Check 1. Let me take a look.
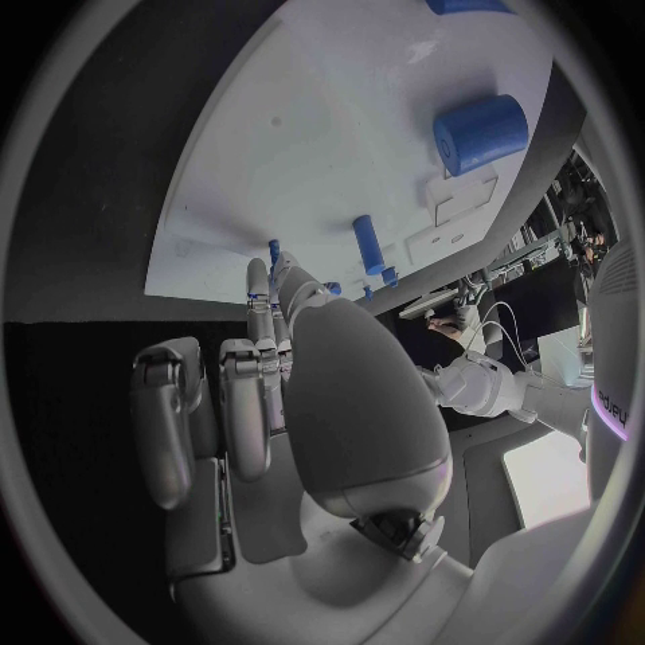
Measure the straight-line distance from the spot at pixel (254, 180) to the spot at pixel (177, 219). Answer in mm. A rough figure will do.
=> approx. 50 mm
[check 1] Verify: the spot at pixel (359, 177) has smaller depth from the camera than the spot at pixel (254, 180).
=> no
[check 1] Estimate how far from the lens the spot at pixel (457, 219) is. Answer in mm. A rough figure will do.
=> approx. 172 mm
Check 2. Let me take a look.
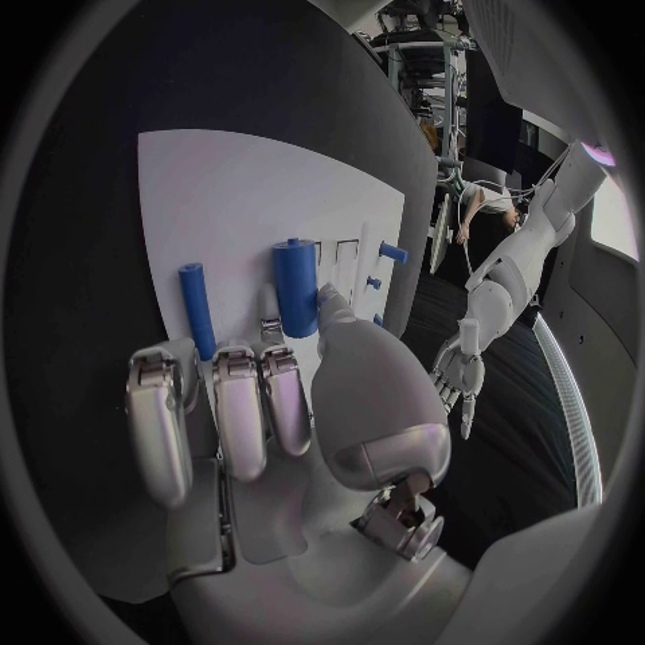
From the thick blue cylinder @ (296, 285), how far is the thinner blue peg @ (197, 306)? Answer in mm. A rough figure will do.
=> approx. 68 mm
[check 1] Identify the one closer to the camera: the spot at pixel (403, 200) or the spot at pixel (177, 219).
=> the spot at pixel (177, 219)
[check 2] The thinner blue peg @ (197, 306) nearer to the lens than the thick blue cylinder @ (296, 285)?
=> yes
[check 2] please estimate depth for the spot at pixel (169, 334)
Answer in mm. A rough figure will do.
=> approx. 92 mm
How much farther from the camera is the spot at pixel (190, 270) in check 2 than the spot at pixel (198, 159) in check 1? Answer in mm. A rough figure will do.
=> 22 mm
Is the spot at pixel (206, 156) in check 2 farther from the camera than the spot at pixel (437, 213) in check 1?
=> no
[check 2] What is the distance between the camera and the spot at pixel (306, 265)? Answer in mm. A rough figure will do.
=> approx. 127 mm
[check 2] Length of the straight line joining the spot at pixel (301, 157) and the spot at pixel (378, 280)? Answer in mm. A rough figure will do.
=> approx. 178 mm
